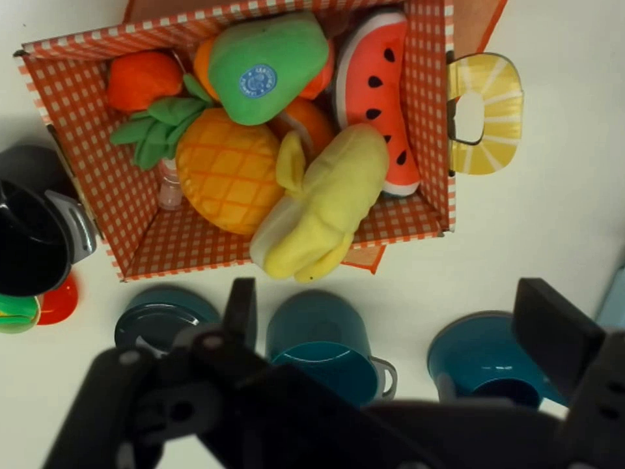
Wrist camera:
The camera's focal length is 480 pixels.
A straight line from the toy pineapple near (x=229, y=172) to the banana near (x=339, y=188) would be 7.9 centimeters long.
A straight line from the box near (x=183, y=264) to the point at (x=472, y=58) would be 24.7 centimeters long.
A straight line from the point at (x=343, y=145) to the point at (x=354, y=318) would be 21.9 centimeters long.
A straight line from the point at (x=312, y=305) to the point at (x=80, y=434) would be 40.4 centimeters long.
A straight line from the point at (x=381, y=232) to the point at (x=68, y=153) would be 22.9 centimeters long.
